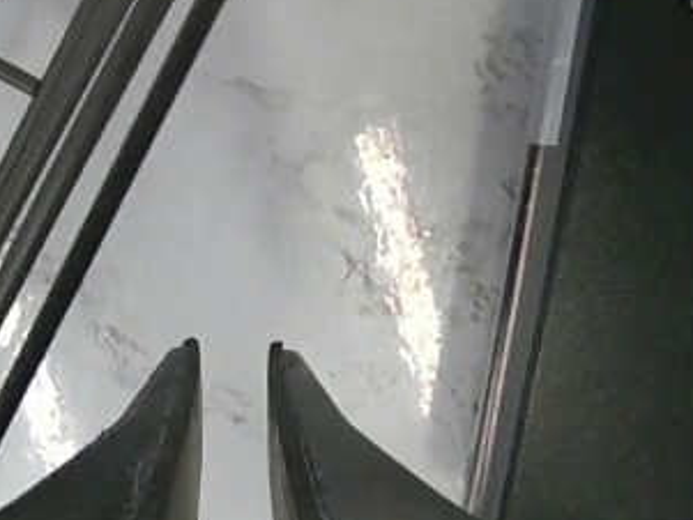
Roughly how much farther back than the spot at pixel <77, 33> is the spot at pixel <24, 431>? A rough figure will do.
30 mm
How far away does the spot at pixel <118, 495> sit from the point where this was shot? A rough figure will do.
85 mm
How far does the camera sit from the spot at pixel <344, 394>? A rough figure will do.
204 mm
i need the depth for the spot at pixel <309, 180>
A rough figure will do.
187 mm
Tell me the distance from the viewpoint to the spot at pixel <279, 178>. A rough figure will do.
187 mm
